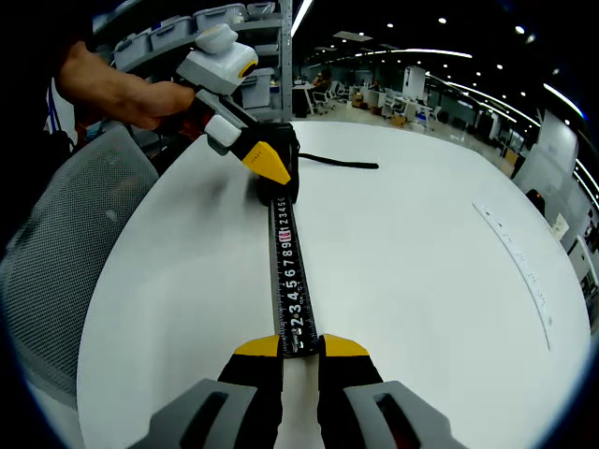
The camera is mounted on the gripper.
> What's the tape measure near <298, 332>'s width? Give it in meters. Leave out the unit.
0.024
